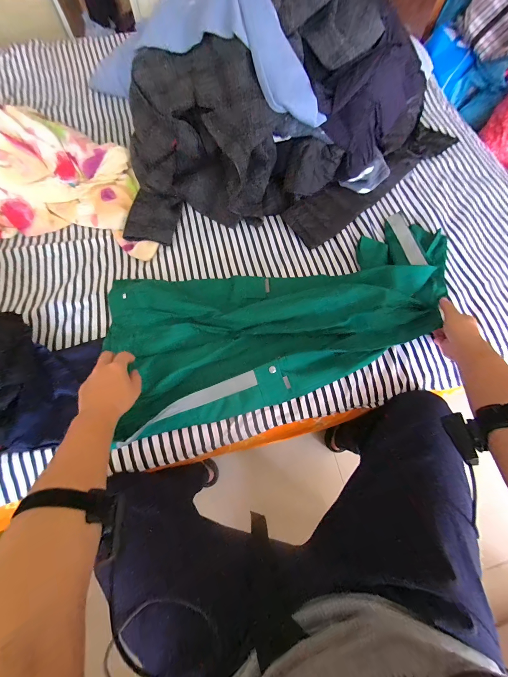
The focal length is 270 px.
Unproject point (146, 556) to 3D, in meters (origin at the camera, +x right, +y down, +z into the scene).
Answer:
(-0.162, 0.327, 0.402)

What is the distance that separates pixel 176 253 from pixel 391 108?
662mm

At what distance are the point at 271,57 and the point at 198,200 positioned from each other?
33.3 centimetres

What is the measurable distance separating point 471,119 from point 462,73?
206 millimetres

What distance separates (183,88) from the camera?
24.18 inches

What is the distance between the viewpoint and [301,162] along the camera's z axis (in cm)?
68.5

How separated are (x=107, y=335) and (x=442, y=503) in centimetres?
68.7

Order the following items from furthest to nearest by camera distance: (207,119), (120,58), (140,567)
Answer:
(120,58) > (207,119) > (140,567)

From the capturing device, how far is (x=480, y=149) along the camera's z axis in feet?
2.65

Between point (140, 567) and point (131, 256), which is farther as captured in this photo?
point (131, 256)

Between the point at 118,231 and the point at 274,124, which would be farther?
the point at 118,231

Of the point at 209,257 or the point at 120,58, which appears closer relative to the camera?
the point at 209,257

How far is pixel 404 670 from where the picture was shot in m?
0.26

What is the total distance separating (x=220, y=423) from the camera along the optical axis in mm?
539

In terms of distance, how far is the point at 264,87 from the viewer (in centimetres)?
59.3

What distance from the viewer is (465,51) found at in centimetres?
129.0

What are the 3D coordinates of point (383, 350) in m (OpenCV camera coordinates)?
(0.279, 0.027, 0.578)

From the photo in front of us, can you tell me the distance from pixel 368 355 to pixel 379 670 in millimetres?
445

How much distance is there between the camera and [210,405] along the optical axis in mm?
521

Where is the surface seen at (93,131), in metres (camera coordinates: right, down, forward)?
(-0.506, -0.654, 0.844)

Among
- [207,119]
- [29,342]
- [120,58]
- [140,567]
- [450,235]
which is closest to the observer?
[140,567]

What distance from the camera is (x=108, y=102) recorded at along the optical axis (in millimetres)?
886

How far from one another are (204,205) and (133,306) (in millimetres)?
340
